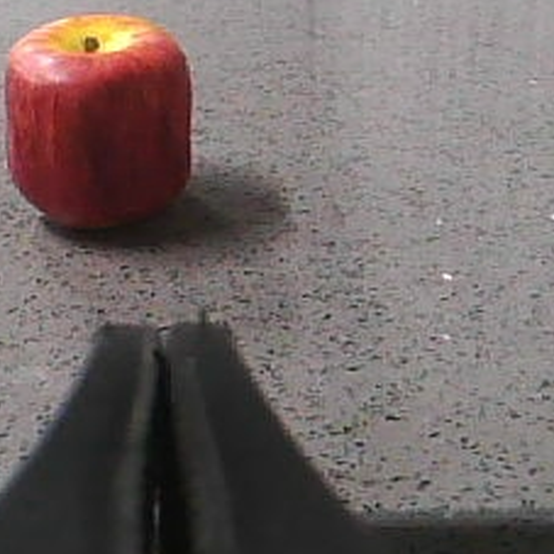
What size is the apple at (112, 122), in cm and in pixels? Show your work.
True size: about 5.9 cm
Opposite edges: (8, 122), (189, 122)
Apparent size = 189 - 8 = 181 px
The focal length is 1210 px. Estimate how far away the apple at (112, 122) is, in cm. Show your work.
Depth = focal length * true size / apparent size = 1210 * 5.9 / 181 = 39.4 cm
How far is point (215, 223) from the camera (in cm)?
41.3
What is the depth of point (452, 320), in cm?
34.9
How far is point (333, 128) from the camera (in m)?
0.486
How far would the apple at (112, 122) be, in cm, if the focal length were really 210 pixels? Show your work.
Depth = focal length * true size / apparent size = 210 * 5.9 / 181 = 6.8 cm
